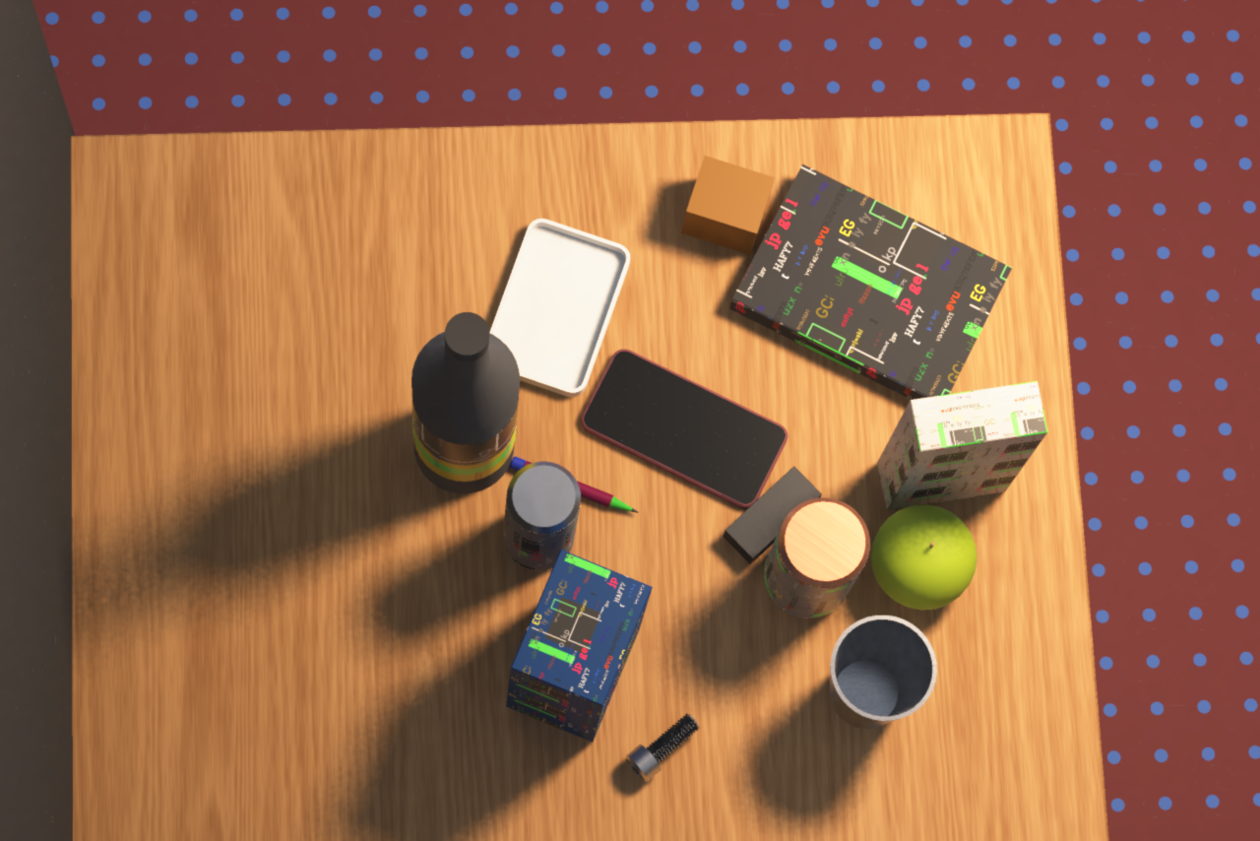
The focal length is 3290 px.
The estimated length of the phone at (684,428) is 15 cm.
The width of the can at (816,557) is 6 cm.
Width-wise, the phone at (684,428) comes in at 7 cm.
